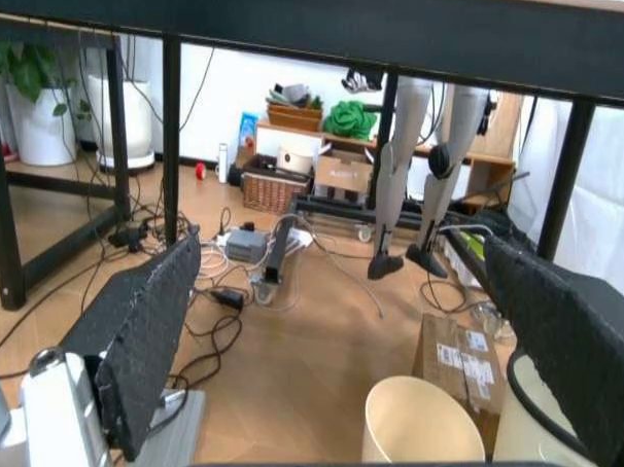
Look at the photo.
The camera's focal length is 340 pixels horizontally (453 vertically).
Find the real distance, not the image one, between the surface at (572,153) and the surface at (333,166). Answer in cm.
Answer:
133.7
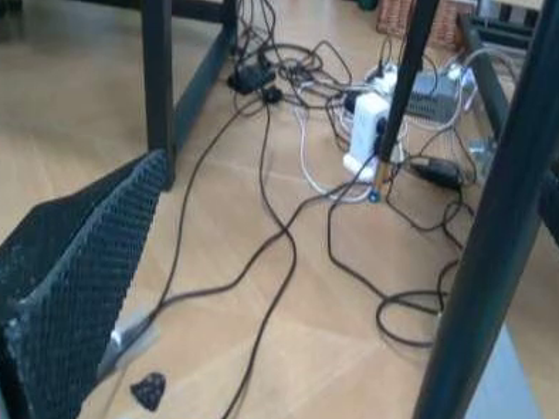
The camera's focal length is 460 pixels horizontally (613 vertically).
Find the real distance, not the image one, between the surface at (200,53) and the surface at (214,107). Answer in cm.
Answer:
34.3
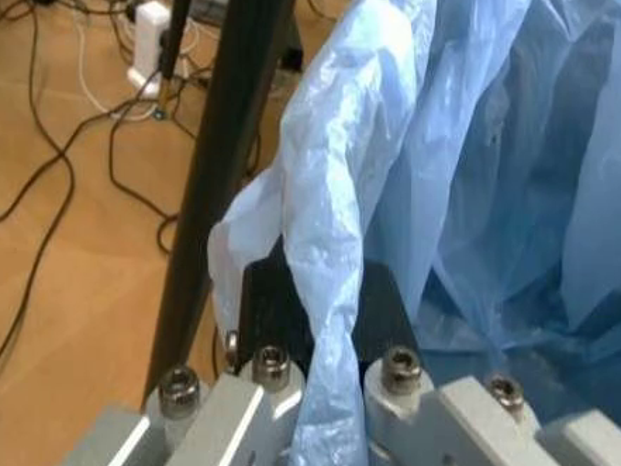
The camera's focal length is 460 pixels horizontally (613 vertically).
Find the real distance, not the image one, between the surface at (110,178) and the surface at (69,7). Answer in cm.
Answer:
56.5
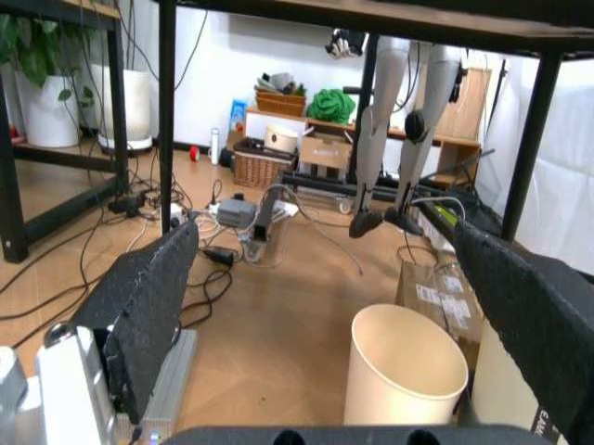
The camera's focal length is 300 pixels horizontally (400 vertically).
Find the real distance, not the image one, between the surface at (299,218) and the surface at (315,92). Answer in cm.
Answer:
109.1
